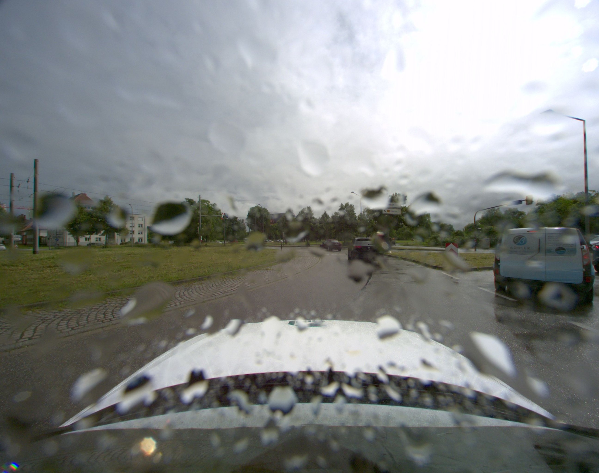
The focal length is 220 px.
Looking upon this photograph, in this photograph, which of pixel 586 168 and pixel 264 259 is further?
pixel 586 168

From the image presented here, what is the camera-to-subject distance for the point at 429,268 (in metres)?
11.1

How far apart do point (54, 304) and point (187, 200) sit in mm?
65793

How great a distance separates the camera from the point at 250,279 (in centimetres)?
737

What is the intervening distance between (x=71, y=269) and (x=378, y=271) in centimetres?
1219

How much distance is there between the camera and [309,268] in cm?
1064

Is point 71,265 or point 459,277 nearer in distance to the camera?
point 459,277

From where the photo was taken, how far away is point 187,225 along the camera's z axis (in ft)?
190

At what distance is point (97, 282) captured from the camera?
5998mm

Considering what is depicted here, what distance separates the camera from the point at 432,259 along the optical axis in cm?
1328

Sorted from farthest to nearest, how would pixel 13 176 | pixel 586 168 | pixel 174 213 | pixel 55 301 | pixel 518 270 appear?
pixel 174 213 → pixel 13 176 → pixel 586 168 → pixel 518 270 → pixel 55 301

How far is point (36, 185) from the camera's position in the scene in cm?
2030

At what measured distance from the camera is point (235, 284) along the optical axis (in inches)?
265

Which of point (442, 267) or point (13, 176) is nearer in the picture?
point (442, 267)

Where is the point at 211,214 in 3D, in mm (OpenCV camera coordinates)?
(-24790, -5598, 60312)

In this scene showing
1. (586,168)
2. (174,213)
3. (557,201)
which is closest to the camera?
(586,168)

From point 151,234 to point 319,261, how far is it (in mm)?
57165

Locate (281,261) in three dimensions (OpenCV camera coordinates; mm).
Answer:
(-1247, 1482, 12713)

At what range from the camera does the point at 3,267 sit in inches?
368

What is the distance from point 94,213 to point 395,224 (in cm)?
6252

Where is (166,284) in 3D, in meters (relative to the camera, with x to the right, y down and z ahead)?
(-3.94, 1.39, 6.43)

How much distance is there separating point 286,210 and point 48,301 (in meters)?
62.4

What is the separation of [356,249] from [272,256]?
19.5 ft
